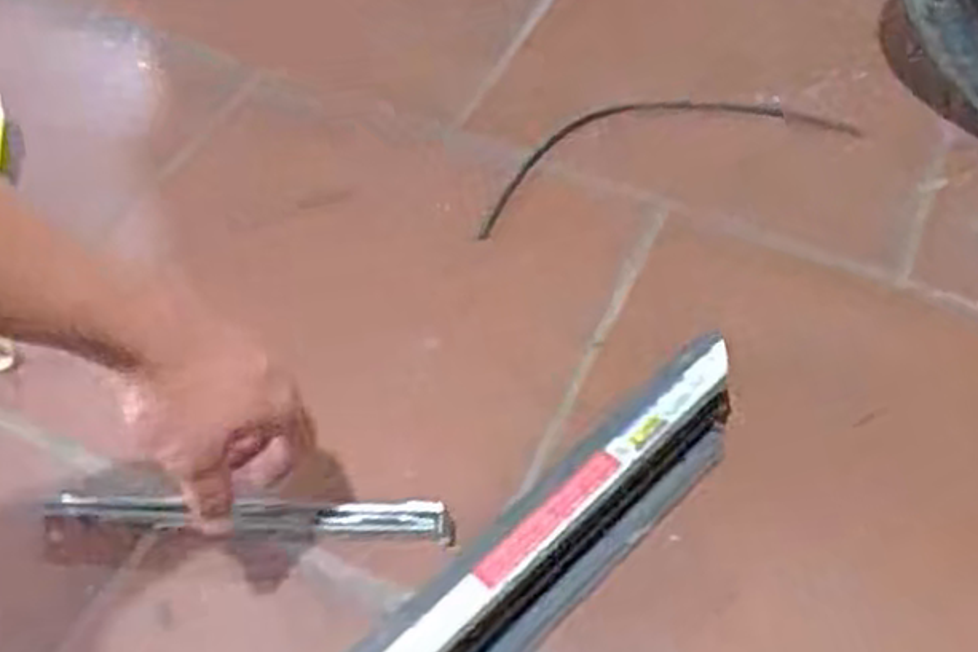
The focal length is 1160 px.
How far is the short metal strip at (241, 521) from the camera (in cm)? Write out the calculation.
Endpoints: (47, 503), (452, 523)
Actual size ~ 25.9 cm
Size in pixels = sqrt((452 - 47)**2 + (523 - 503)**2) = 405 px
Distance from the camera = focal length * actual size / size in pixels = 1160 * 25.9 / 405 = 74.2 cm
